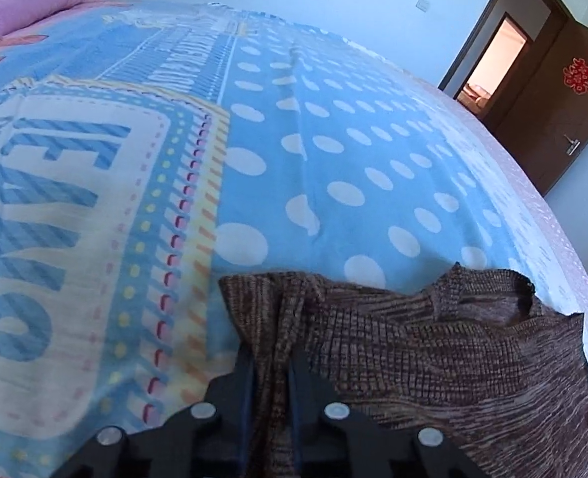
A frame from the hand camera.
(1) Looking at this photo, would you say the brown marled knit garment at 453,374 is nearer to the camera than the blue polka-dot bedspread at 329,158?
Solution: Yes
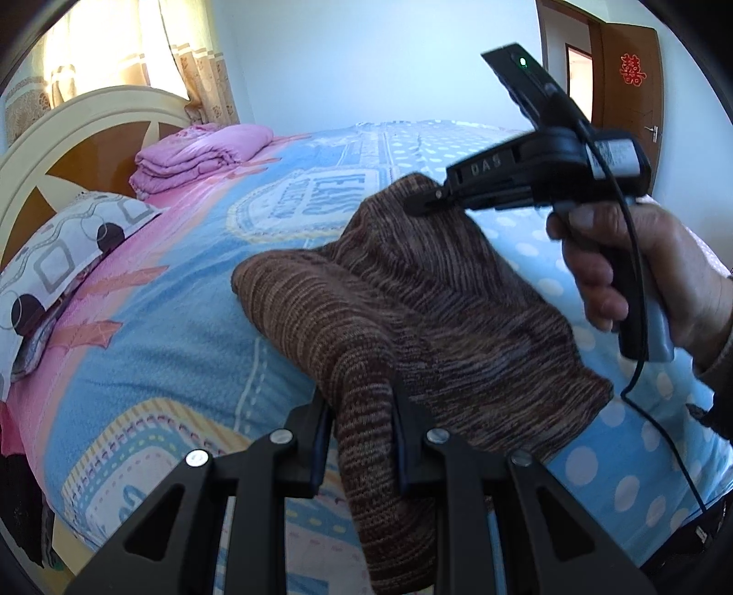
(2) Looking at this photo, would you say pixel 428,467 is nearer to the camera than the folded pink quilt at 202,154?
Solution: Yes
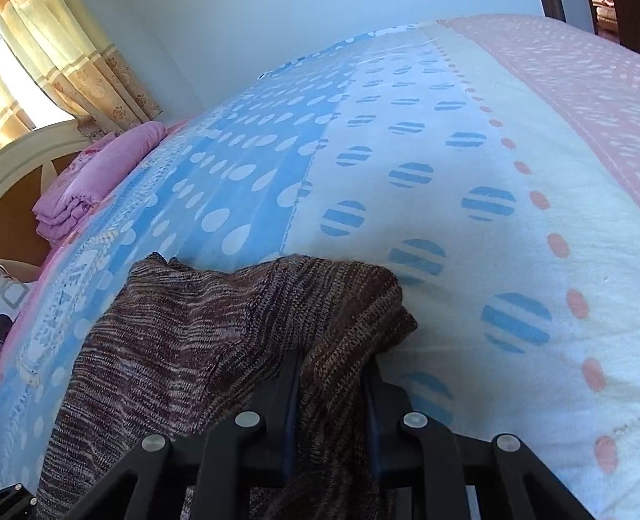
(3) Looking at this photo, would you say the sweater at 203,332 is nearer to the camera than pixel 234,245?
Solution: Yes
